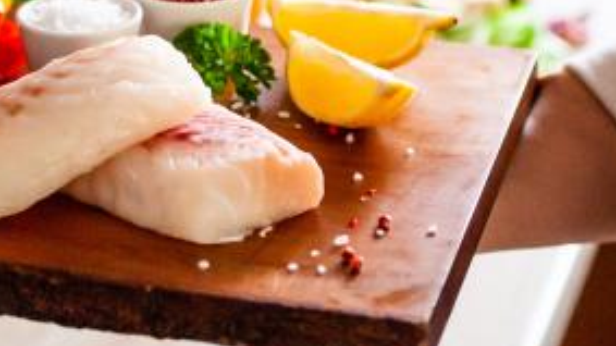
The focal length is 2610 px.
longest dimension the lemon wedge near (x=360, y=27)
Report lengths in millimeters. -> about 82 mm
